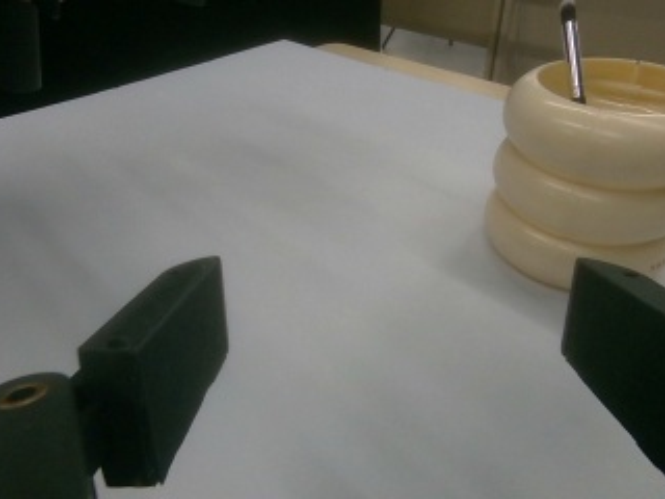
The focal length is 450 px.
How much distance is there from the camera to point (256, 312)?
0.800ft

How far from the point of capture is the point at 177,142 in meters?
0.405

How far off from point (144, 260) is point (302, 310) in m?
0.110

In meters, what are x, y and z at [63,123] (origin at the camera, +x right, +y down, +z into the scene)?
(-0.261, -0.122, 0.449)

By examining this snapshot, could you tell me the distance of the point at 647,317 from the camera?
0.072 m

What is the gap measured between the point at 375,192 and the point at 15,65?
228mm

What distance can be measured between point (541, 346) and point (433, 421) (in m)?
0.069

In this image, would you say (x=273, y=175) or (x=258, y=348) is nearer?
(x=258, y=348)

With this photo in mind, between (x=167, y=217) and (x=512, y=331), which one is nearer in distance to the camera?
(x=512, y=331)

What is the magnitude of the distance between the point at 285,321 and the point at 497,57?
1443 millimetres

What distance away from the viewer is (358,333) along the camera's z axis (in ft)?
0.751

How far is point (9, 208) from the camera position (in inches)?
13.19

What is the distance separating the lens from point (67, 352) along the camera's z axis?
0.231 m

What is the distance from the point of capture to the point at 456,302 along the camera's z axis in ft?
0.792

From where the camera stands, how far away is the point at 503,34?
135.7cm

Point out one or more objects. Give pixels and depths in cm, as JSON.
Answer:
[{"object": "holder", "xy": [605, 173], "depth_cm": 19.1}]

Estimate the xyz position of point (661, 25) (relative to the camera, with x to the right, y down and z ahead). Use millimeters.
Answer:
(828, -562, 1089)
